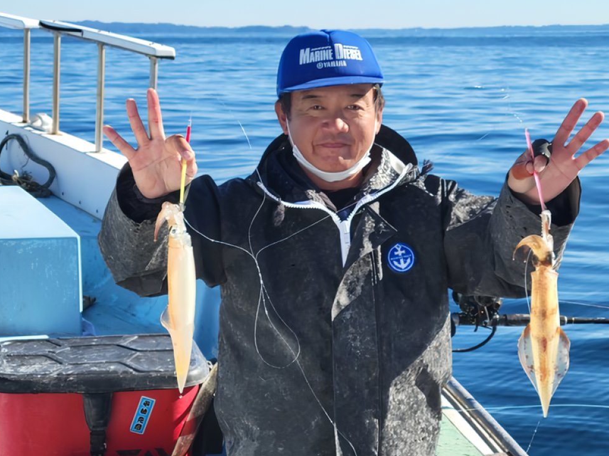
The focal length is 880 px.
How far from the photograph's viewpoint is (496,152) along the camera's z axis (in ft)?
49.5

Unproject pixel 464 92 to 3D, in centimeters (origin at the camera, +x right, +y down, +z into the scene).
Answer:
(438, -371, 2412)

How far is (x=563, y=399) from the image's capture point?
711cm

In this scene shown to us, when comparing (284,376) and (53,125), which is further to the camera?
(53,125)

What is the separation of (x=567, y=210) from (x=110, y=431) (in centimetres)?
184

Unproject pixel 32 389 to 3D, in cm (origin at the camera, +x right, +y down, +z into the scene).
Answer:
(-96, 57, 307)

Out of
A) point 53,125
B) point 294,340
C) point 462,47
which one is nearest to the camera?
point 294,340

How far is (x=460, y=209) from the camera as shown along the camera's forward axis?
8.24ft

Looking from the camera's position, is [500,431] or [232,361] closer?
[232,361]

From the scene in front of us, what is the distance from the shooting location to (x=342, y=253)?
97.7 inches

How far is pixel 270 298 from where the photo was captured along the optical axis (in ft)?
8.04

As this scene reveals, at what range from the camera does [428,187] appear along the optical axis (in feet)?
8.43

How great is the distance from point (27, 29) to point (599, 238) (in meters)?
7.02

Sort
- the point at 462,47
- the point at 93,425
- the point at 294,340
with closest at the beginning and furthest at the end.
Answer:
the point at 294,340
the point at 93,425
the point at 462,47

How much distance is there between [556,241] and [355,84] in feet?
2.29

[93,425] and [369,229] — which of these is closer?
[369,229]

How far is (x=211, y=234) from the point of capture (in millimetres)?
2487

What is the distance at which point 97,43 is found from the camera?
6.15m

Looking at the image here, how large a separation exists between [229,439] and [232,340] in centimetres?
30

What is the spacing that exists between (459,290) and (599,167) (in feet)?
42.9

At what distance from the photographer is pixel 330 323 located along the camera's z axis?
7.98ft

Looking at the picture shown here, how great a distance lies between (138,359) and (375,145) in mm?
1256

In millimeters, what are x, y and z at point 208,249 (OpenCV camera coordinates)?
(-274, 62, 2487)
